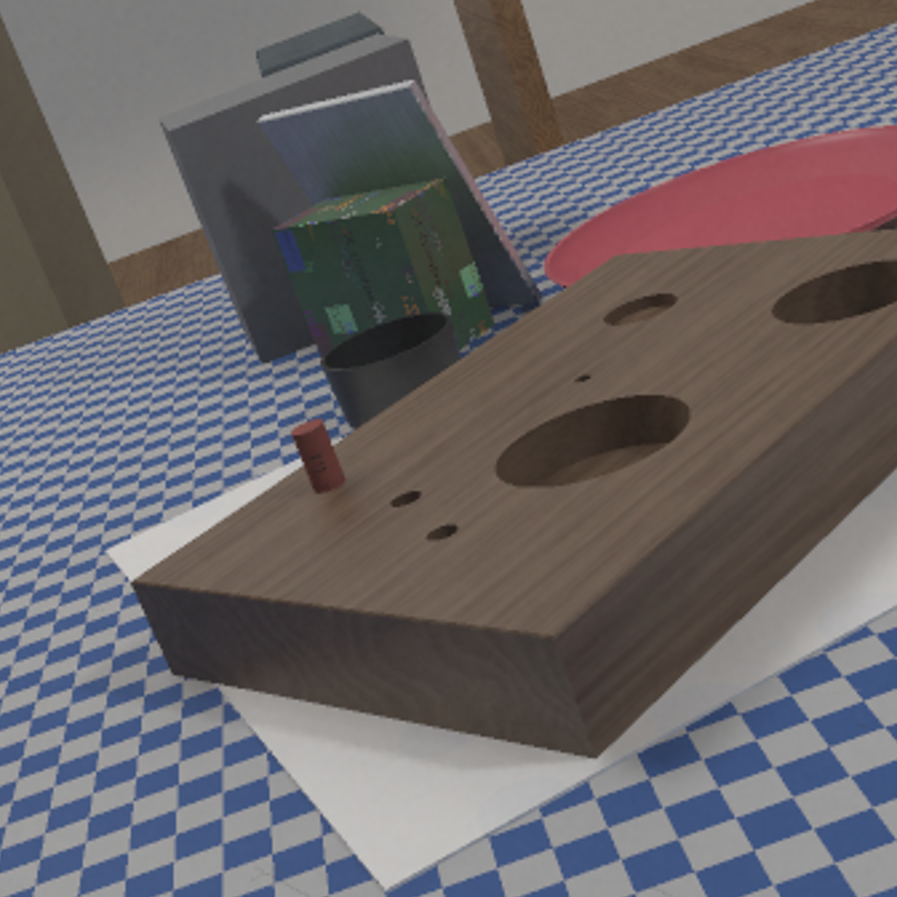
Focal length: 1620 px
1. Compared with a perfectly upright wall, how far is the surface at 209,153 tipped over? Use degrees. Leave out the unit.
0
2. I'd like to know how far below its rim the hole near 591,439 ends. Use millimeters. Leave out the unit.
14
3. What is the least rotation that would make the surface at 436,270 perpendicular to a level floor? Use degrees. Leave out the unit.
0
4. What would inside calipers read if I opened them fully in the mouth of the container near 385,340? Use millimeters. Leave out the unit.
44
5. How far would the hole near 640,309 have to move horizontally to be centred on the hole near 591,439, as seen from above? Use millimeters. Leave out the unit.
93
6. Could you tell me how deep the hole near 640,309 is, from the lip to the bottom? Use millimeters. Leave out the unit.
4
